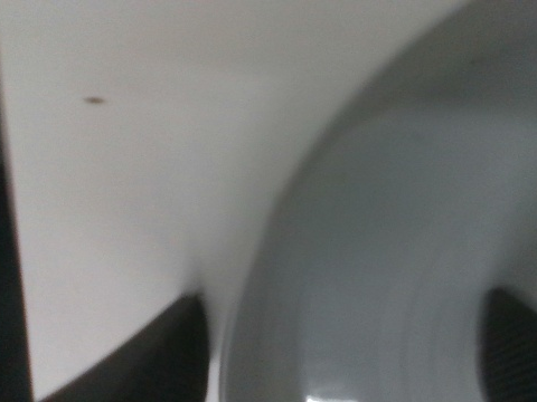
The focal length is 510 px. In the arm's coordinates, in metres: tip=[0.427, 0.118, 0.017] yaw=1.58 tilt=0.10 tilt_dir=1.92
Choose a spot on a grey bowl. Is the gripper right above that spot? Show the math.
Grey bowl: at (471, 201)
Going straight down, the gripper lands at: (344, 314)
Error right in the picture ≈ 0.031 m
Error up in the picture ≈ 0.027 m
Picture right, in the arm's axes = (cos(yaw), sin(yaw)) = (cos(1.58), sin(1.58)) = (-0.009, 1.000)
Picture up, in the arm's axes = (-sin(yaw), cos(yaw)) = (-1.000, -0.009)
Move = error right * picture right + error up * picture up = 0.031 * (-0.009, 1.000) + 0.027 * (-1.000, -0.009) = (-0.027, 0.031) m
Goal = tip + move = (0.427, 0.118) + (-0.027, 0.031) = (0.400, 0.149) m
Distance to move = sqrt((-0.027)^2 + 0.031^2) = 0.041 m
Lined up (within 0.02 m)? 0.041 >= 0.02, so no
